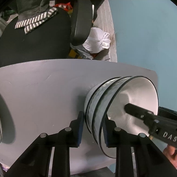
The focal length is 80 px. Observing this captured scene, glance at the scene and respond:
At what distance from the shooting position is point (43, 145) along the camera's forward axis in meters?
0.051

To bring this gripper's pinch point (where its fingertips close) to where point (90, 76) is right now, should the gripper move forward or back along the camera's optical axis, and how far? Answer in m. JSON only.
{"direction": "forward", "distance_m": 0.032}

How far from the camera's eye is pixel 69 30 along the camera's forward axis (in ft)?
1.070

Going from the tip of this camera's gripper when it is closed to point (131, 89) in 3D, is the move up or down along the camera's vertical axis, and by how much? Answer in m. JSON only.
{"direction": "up", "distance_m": 0.039}

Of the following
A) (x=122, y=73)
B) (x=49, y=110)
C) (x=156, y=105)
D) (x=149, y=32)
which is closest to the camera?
(x=156, y=105)

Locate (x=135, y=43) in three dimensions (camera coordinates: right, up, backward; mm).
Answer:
(227, 225, -320)

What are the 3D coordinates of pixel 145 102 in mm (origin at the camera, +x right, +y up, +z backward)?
(96, -23, -118)

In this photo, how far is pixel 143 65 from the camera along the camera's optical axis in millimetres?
304

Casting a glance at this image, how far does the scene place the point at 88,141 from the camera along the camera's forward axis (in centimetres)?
17.6

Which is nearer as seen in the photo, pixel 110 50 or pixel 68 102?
pixel 68 102

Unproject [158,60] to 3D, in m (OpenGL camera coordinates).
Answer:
(0.265, 0.112, -0.226)

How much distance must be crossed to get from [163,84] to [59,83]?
33.7 centimetres

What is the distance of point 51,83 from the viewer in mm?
141

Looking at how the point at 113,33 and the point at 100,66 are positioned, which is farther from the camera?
the point at 113,33

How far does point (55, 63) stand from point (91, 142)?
196 millimetres

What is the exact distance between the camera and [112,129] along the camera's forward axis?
75mm

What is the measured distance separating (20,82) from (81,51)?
51.6 centimetres

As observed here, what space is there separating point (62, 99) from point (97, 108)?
0.082 metres

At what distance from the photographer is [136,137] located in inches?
2.36

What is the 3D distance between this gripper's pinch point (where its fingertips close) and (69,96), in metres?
0.055

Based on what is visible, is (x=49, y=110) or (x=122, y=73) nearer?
(x=49, y=110)

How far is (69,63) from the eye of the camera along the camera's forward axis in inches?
5.78

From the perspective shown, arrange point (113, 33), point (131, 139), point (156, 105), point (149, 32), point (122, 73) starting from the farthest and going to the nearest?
point (113, 33), point (149, 32), point (122, 73), point (156, 105), point (131, 139)

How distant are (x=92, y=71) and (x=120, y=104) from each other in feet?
0.265

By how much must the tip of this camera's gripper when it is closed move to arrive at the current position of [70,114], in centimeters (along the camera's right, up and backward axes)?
(-4.3, -1.0, -2.8)

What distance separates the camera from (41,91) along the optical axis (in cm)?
13.6

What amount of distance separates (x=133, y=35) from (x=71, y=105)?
428 millimetres
